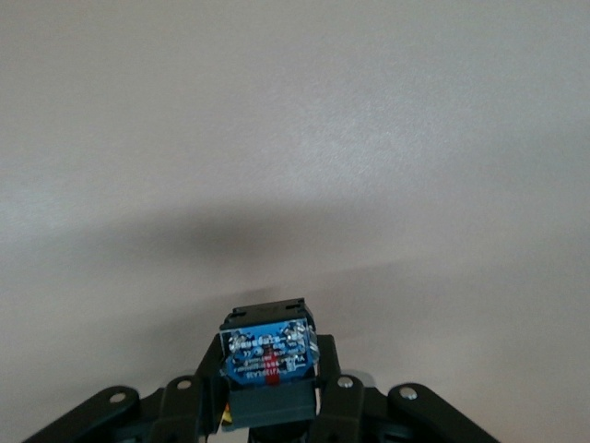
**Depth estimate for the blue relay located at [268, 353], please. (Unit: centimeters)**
13.4 cm

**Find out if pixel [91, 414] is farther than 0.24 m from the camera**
no

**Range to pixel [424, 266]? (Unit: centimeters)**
20.3 cm

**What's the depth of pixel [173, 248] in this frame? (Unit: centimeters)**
20.0 cm

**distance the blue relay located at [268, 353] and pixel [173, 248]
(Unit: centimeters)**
9.5 cm

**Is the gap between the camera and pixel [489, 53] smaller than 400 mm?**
yes

